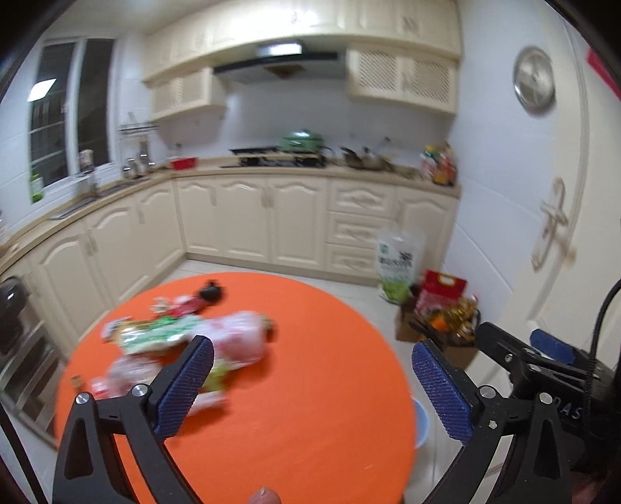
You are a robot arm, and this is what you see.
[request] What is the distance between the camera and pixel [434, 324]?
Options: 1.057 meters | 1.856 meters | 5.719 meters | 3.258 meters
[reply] 1.057 meters
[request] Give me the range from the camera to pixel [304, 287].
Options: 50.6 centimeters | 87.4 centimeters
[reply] 50.6 centimeters
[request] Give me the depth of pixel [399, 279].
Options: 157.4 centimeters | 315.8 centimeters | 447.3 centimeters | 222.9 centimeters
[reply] 157.4 centimeters
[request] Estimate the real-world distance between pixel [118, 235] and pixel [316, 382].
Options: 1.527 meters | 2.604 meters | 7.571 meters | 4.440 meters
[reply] 1.527 meters
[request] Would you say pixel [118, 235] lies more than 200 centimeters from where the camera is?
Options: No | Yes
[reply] No
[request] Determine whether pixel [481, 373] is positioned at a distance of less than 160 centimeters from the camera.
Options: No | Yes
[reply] Yes
